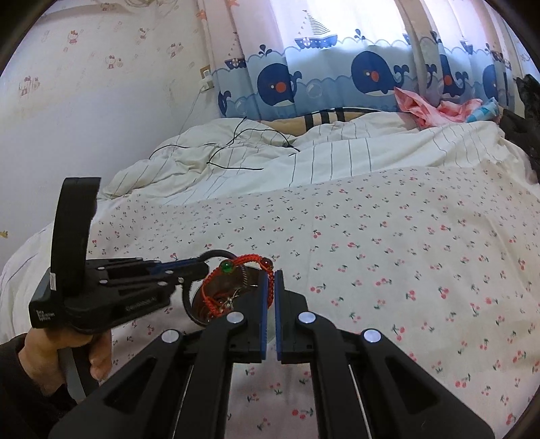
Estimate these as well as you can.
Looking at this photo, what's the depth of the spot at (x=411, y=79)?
approximately 61.9 centimeters
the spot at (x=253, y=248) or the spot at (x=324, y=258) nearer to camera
the spot at (x=324, y=258)
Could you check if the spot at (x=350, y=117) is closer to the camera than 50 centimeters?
nope
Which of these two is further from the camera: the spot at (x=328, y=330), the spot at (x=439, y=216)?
the spot at (x=439, y=216)
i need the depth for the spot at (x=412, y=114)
approximately 60.2 centimeters
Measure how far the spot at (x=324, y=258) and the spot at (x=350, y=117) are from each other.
approximately 80.6 centimeters
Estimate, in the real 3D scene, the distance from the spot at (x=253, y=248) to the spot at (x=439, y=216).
approximately 32.0 centimeters
